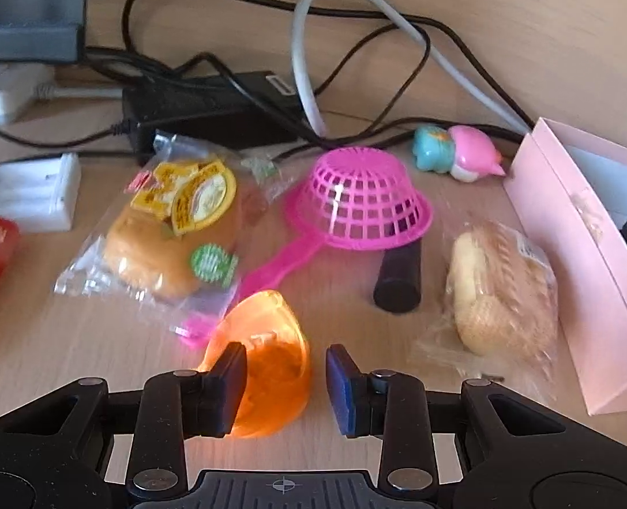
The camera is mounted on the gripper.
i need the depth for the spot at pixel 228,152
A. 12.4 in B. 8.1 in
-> B. 8.1 in
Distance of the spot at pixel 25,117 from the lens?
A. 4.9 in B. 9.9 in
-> B. 9.9 in
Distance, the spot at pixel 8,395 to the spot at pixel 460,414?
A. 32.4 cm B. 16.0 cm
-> B. 16.0 cm
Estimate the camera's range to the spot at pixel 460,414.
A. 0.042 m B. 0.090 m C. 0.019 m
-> B. 0.090 m
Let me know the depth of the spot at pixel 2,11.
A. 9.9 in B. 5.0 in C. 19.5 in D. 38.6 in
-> B. 5.0 in
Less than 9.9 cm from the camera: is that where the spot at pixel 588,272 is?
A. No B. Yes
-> A. No
